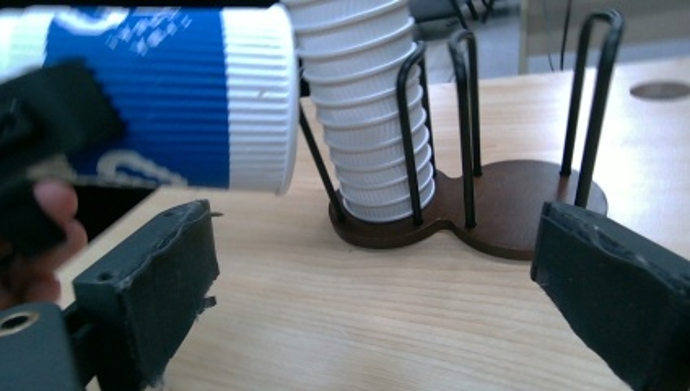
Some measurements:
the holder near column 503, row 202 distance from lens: 26.1 centimetres
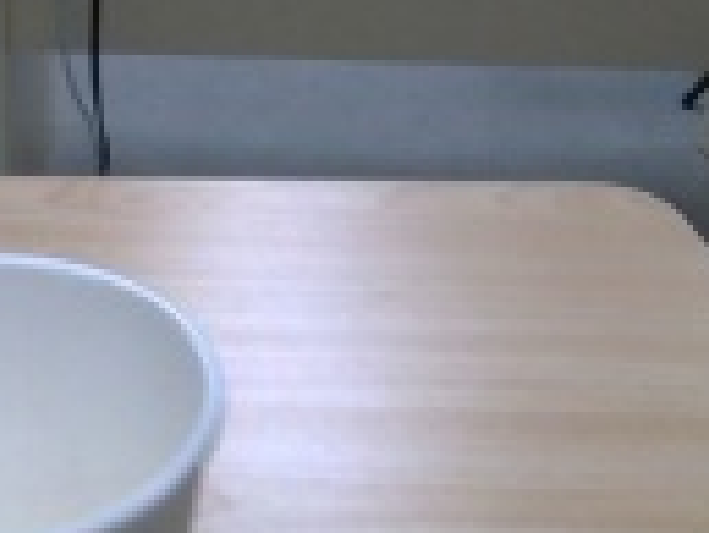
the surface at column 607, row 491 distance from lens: 32.0 centimetres
